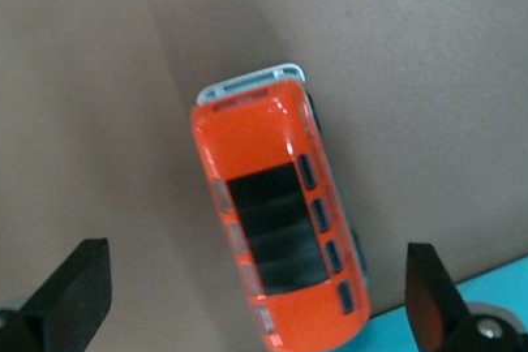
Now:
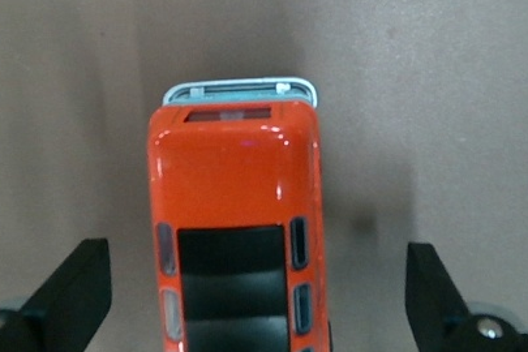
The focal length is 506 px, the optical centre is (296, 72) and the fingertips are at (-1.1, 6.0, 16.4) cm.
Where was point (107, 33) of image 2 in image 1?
[146, 65]
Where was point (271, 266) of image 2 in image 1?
[292, 190]
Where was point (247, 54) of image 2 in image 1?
[248, 55]
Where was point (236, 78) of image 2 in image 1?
[244, 74]
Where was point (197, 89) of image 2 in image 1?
[218, 88]
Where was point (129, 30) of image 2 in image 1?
[162, 59]
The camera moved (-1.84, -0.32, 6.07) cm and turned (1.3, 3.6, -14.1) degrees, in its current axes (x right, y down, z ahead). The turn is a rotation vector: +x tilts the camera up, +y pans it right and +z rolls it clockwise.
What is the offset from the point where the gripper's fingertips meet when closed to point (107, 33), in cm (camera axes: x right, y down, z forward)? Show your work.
In image 1: (146, 65)
Lens distortion: small
With the camera's turn undone = (146, 65) rotated by (-1.3, -3.6, 14.1) degrees = (116, 35)
Parallax in x = 116 - 107 = 9 px, too small to triangulate
Depth by eye: about 17.2 cm
Right of the camera = (x - centre x) * depth / focal length = (107 - 296) * 17.2 / 506 = -6.4 cm
Down from the camera = (y - centre y) * depth / focal length = (33 - 72) * 17.2 / 506 = -1.3 cm
From the fingertips = (right, down, depth) - fingertips = (-6.4, -1.3, 17.2) - (-1.1, 6.0, 16.4) = (-5.3, -7.3, 0.8) cm
Is that point where the fingertips would close? no
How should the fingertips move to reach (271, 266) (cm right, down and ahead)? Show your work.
In image 1: (292, 190)
Lens distortion: small
With the camera's turn undone = (292, 190) rotated by (-1.3, -3.6, 14.1) degrees = (230, 194)
Parallax in y = 194 - 266 = -72 px
Pixels from centre = 194 - 72 = 122 px
Depth = (focal length * move down - pixels from centre * move ahead) / parallax = (506 * (-0.32) - 122 * 6.07) / (-72) = (-161.92 - 740.54) / (-72) = -902.46 / (-72) = 12.5 cm
Right of the camera = (x - centre x) * depth / focal length = (271 - 296) * 12.5 / 506 = -0.6 cm
Down from the camera = (y - centre y) * depth / focal length = (266 - 72) * 12.5 / 506 = 4.8 cm
From the fingertips = (right, down, depth) - fingertips = (-0.6, 4.8, 12.5) - (-1.1, 6.0, 16.4) = (0.5, -1.2, -3.9) cm
Is that point where the fingertips would close? maybe
